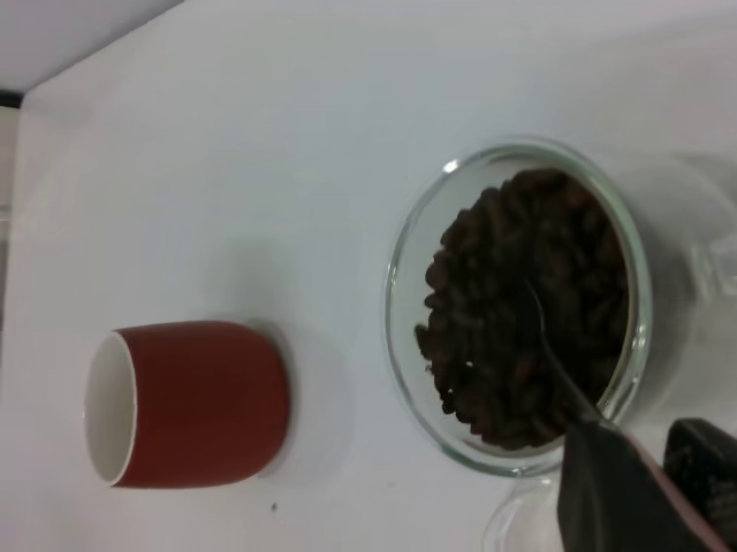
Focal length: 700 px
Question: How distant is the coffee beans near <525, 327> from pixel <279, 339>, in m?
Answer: 0.238 metres

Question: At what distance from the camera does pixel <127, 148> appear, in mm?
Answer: It's roughly 597 millimetres from the lens.

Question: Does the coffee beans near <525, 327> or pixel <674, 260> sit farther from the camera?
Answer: Pixel <674, 260>, I'd say.

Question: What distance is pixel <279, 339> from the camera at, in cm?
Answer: Maybe 40.0 centimetres.

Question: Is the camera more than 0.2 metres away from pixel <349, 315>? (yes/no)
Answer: Yes.

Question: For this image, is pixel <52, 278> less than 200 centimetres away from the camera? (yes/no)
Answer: Yes.

